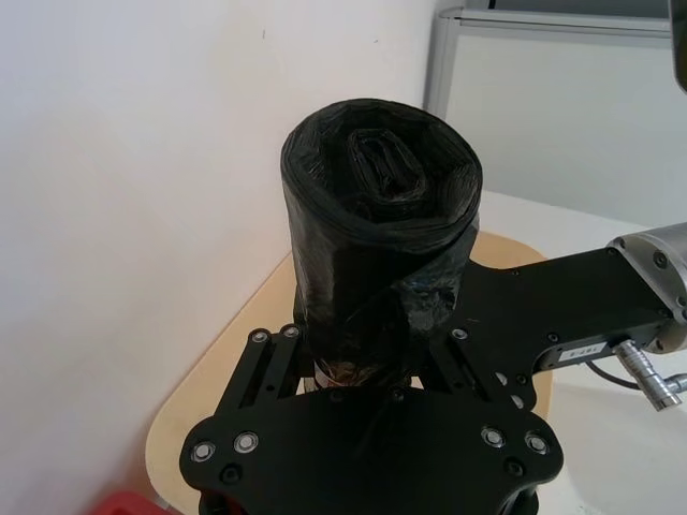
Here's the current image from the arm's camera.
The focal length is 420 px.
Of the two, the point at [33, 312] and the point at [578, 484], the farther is the point at [578, 484].
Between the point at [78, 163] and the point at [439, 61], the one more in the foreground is the point at [78, 163].
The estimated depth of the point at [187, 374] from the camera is 14 inches.
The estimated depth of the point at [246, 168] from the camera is 14 inches.
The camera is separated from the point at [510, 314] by 7 inches.
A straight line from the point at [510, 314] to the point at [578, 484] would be 9 inches long.
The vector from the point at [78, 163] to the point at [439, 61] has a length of 24 inches.
